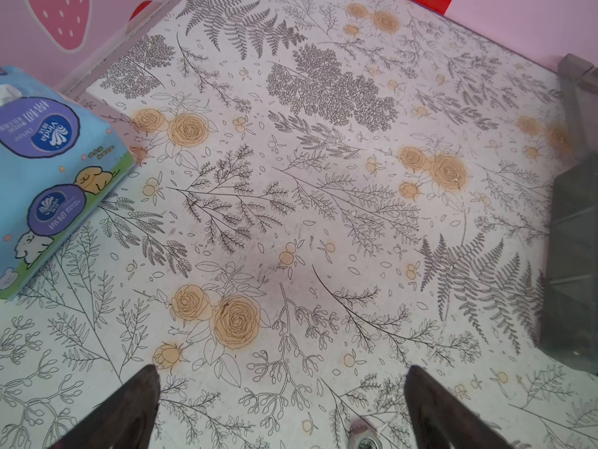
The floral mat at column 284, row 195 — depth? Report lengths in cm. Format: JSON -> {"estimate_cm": 24.8}
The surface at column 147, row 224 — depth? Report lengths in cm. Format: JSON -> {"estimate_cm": 21.6}
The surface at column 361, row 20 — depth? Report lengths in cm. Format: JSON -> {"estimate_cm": 35.9}
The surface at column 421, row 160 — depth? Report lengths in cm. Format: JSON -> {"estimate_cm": 29.1}
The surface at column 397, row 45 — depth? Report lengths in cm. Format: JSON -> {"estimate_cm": 35.2}
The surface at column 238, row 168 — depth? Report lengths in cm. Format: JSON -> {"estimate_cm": 25.0}
